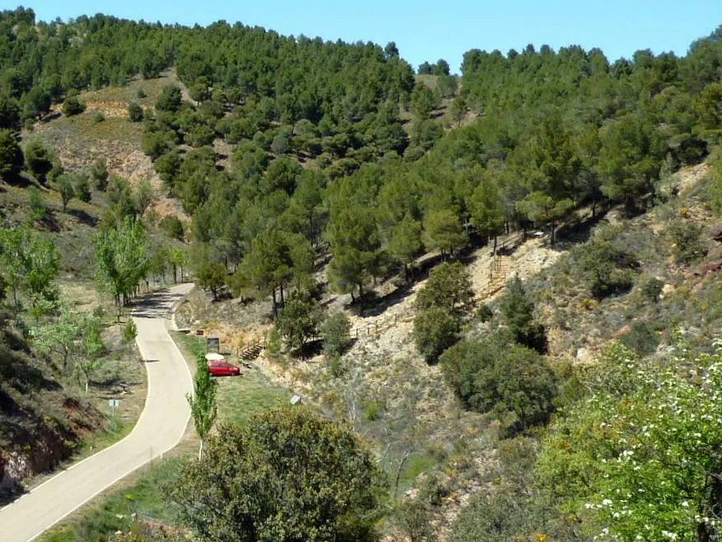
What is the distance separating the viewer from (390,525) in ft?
91.2

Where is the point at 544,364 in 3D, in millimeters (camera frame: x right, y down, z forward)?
(8127, 4437, 38961)

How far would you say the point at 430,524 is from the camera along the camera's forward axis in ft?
91.0

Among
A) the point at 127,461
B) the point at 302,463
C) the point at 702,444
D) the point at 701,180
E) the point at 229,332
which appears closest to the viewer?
the point at 702,444

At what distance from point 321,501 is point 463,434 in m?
20.0

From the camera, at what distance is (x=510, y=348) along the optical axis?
40679 millimetres

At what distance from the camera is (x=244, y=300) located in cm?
6769

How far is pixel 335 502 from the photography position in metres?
19.7

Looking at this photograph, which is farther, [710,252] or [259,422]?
[710,252]

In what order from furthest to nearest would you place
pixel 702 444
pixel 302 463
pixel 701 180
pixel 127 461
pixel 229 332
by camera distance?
pixel 229 332 → pixel 701 180 → pixel 127 461 → pixel 302 463 → pixel 702 444

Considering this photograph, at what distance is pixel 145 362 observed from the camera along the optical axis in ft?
186

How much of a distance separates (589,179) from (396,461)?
1036 inches

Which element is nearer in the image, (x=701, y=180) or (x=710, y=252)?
(x=710, y=252)

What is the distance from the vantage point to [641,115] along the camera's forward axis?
62.4 metres

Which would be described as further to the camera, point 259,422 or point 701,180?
point 701,180

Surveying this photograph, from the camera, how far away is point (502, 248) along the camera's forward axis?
5603 centimetres

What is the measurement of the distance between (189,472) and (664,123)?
5080cm

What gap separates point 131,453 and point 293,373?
48.0 ft

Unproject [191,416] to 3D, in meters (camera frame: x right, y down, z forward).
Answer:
(-10.25, 8.74, 45.91)

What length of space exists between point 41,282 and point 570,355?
35.9 metres

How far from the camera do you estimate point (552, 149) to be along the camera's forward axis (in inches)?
2128

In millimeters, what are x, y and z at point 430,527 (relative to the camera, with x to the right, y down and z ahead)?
(2170, 8694, 27259)

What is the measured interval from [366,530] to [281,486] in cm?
378
